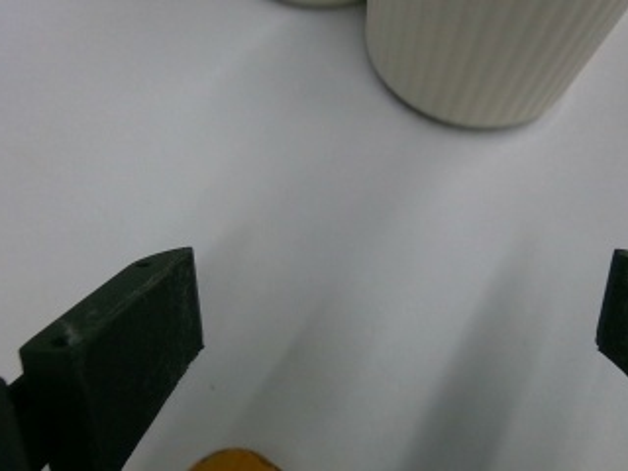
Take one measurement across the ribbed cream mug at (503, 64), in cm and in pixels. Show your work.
Physical span ≈ 7.5 cm
Opposite edges: (371, 64), (585, 64)
Apparent span = 585 - 371 = 214 px
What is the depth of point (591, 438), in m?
0.12
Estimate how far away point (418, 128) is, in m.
0.16
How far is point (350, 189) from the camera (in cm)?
15.0
